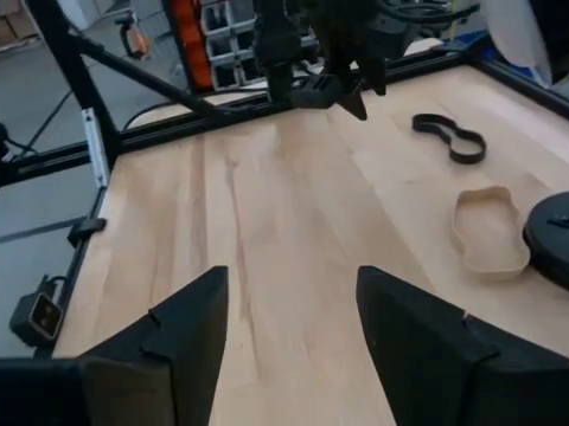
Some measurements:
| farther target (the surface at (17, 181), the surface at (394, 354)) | The surface at (17, 181) |
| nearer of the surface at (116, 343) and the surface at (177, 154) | The surface at (116, 343) |
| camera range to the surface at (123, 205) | 61 centimeters |
